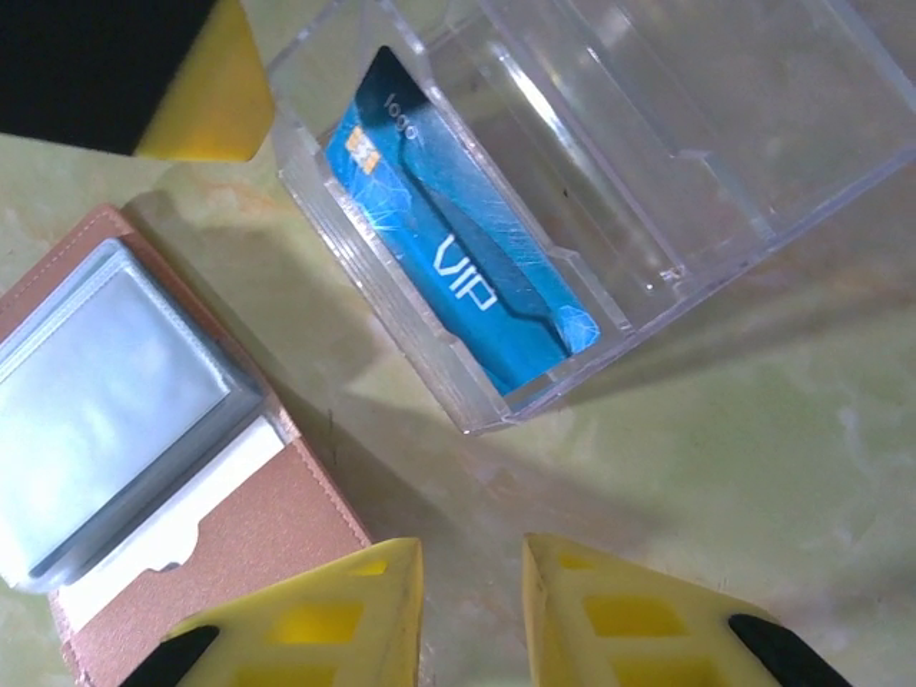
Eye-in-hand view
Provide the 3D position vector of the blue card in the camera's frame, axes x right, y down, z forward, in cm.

[0.8, -1.4, 14.0]

